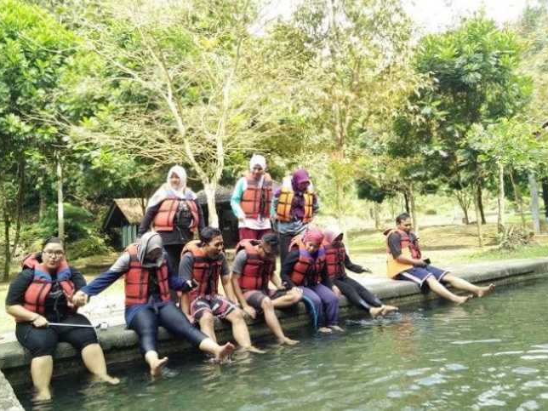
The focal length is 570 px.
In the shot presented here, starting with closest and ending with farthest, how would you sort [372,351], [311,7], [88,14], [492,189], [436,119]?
[372,351]
[88,14]
[311,7]
[436,119]
[492,189]

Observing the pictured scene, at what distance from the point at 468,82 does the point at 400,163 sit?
10.8 ft

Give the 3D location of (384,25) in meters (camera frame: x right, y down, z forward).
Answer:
(2.78, -4.56, 14.45)

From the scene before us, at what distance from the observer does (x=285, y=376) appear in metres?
4.52

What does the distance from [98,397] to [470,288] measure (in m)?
5.60

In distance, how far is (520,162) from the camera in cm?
1360

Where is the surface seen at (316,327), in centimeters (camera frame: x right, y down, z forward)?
(47, 137, 640)

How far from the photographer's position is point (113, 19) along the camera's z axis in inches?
459

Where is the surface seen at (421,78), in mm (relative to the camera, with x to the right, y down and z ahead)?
(3948, -3393, 15342)

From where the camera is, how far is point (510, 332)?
5.75 metres

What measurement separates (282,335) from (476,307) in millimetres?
2916

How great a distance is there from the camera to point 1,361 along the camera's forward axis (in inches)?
177

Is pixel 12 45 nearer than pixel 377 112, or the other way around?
pixel 12 45

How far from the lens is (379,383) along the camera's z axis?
13.8 feet

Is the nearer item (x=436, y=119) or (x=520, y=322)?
(x=520, y=322)

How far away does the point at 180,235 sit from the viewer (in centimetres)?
632

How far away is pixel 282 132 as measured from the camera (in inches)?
529

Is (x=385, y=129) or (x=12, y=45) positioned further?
(x=385, y=129)

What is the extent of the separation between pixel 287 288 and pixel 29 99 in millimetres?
8438

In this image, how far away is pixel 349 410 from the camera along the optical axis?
143 inches

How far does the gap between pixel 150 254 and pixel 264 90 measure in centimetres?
724

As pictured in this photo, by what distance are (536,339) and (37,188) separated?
18.1 metres

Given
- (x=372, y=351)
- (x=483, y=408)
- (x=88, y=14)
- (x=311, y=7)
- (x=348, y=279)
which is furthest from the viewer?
(x=311, y=7)
